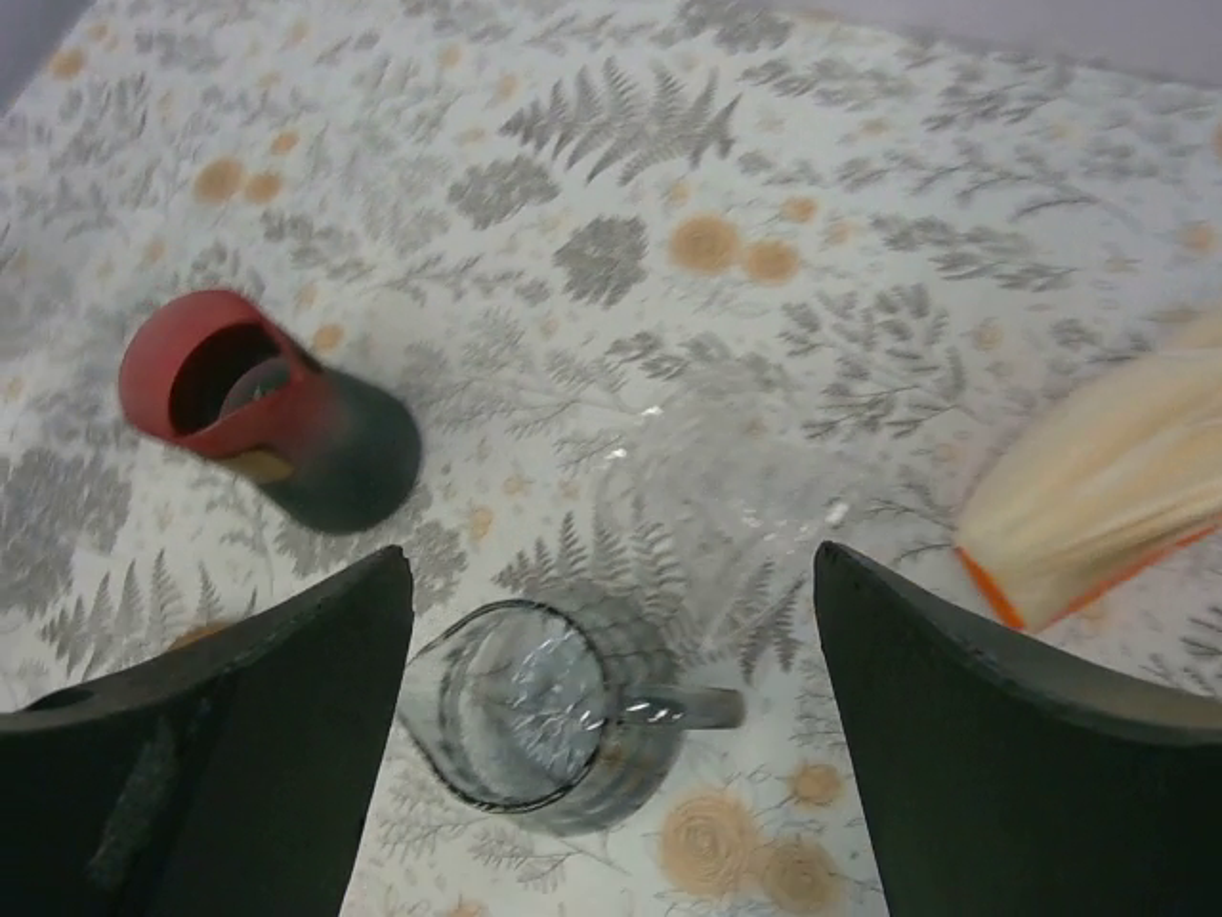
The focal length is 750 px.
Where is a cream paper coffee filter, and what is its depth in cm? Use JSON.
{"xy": [1110, 486], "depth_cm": 27.6}
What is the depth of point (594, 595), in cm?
38.0
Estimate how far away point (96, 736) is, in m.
0.060
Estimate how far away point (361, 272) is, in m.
0.478
